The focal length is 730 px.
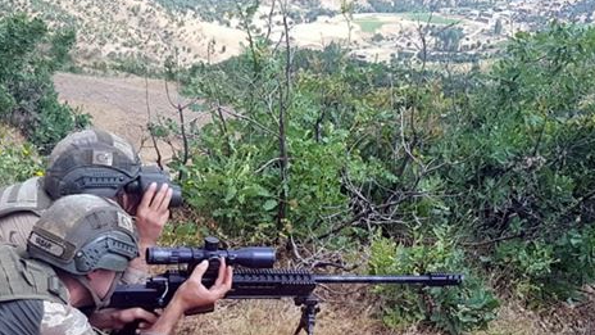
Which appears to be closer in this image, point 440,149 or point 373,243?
point 373,243

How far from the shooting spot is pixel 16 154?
7.38 meters

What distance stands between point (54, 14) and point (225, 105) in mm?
40111

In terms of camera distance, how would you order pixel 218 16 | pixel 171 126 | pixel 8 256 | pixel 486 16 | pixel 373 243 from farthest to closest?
pixel 218 16, pixel 486 16, pixel 171 126, pixel 373 243, pixel 8 256

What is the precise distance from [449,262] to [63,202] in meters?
2.50

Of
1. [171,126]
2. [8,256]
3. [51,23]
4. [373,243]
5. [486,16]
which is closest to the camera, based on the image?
[8,256]

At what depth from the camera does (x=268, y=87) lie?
5.22 meters

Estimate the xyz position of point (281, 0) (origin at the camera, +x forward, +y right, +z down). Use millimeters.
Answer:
(4933, -117, -1100)

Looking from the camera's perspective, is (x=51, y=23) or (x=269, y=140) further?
(x=51, y=23)

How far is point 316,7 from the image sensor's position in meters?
44.7

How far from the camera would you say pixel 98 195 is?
10.6 feet

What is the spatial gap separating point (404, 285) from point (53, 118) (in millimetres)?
13782

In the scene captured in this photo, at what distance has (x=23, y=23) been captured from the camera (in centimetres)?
1259

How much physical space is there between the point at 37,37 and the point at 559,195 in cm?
1045

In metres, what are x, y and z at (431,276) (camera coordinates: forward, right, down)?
(3.58, 0.64, 0.53)

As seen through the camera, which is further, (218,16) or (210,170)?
(218,16)

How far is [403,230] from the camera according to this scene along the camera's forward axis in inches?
213

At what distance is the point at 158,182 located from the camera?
345cm

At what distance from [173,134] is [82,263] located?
11.8 feet

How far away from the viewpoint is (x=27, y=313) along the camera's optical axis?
2.52 metres

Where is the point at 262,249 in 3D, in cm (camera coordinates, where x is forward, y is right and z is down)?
(338, -17, 38)

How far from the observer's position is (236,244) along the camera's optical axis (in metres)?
4.72

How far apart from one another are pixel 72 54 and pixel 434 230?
34.0 m
